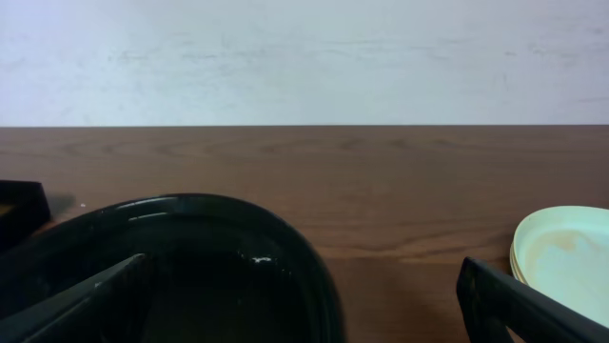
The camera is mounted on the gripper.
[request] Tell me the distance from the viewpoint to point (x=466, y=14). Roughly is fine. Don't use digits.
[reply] fifty-one centimetres
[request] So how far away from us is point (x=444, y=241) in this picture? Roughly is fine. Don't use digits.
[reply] thirty-four centimetres
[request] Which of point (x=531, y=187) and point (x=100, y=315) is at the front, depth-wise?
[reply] point (x=100, y=315)
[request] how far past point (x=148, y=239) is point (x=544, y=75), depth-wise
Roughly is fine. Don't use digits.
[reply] nineteen centimetres
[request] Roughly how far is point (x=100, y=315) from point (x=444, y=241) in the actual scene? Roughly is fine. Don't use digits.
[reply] thirty-four centimetres
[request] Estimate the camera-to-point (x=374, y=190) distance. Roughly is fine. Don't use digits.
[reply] forty-three centimetres
